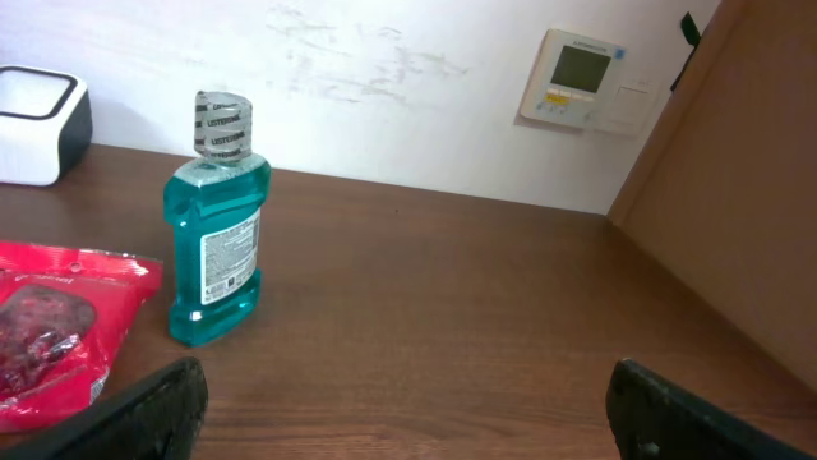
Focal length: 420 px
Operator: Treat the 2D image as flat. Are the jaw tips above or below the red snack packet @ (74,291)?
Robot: The jaw tips appear below the red snack packet @ (74,291) in the 2D image.
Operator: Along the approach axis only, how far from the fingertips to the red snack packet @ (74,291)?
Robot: Ignoring sideways offset, the red snack packet @ (74,291) is ahead of the fingertips along the gripper's axis by 15.3 cm.
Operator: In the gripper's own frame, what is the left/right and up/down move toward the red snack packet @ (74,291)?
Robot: The alignment correction needed for the red snack packet @ (74,291) in the end effector's frame is 21.6 cm left and 7.7 cm down.
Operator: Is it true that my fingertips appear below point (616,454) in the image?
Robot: No.
